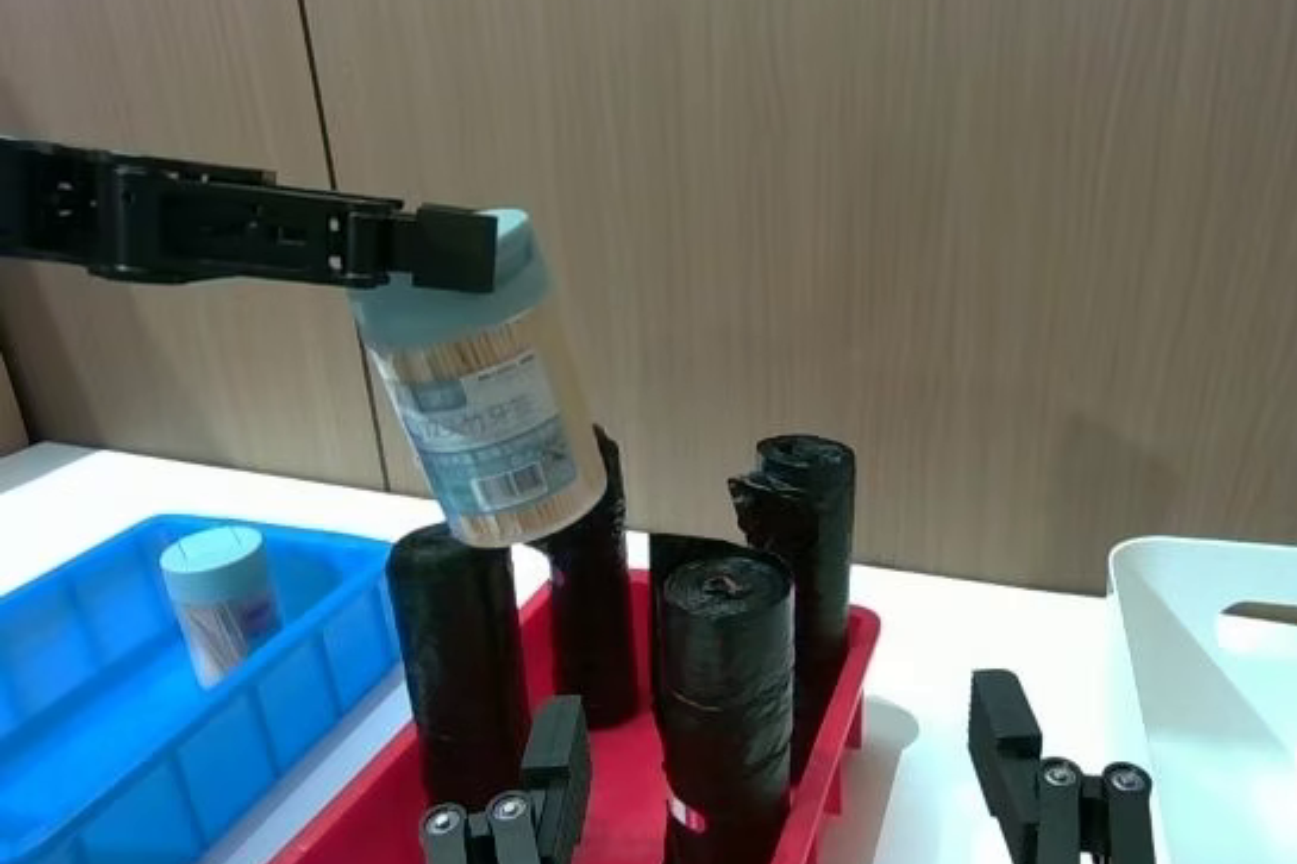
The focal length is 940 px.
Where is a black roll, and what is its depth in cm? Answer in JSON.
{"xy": [453, 591], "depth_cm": 33.5}
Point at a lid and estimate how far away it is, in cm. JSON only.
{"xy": [220, 562], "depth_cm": 49.4}
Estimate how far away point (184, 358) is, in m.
0.788
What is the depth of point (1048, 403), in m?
0.577
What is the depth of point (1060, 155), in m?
0.524
